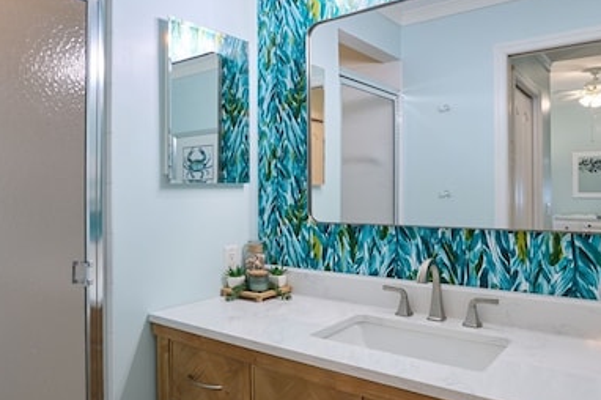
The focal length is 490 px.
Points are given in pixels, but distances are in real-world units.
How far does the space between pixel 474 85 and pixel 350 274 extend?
2.80ft

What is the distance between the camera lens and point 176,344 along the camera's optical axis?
1.72 m

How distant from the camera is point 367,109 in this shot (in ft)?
6.57

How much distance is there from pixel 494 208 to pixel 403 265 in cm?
40

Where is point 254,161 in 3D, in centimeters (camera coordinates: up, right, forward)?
(18, -22, 227)

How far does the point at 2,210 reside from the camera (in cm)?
141

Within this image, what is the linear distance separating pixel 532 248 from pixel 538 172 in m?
0.24

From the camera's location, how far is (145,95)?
1.78 metres

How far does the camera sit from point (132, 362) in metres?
1.72

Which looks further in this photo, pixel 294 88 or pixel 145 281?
pixel 294 88

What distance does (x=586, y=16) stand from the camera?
156 cm

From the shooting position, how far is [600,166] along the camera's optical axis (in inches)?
60.3

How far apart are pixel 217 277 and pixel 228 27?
110cm

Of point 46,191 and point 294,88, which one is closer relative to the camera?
point 46,191

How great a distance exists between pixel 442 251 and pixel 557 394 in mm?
736

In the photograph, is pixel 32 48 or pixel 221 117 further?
pixel 221 117

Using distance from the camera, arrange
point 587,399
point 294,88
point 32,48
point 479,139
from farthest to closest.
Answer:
point 294,88 → point 479,139 → point 32,48 → point 587,399

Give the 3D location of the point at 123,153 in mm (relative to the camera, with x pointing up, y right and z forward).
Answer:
(167, -638, 1697)

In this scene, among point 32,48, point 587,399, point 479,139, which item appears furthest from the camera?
point 479,139

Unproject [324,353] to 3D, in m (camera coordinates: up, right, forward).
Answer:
(-0.43, 0.06, 1.37)

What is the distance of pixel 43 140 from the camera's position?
1.51m

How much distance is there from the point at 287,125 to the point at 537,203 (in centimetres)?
105

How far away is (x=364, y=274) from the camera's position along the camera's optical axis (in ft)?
6.58
